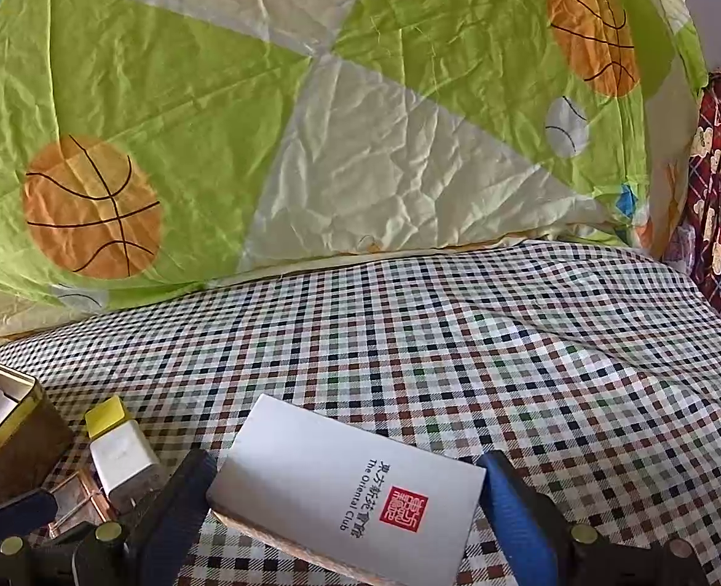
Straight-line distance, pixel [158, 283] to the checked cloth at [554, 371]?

~0.357 meters

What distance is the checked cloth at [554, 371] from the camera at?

~0.218 meters

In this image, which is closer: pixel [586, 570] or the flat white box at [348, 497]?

pixel [586, 570]

